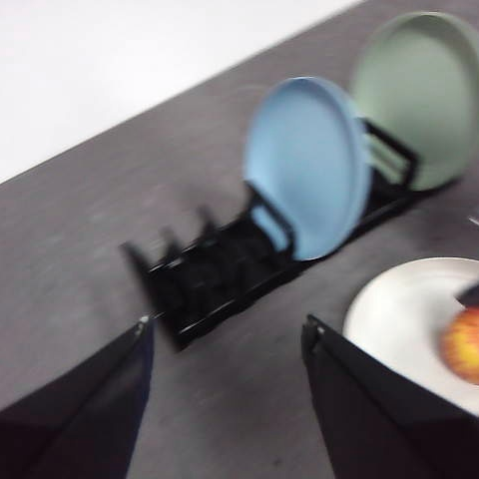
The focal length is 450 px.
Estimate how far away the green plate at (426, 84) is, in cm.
52.2
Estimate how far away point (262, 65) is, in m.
0.84
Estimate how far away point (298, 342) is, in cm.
49.1
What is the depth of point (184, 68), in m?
0.82
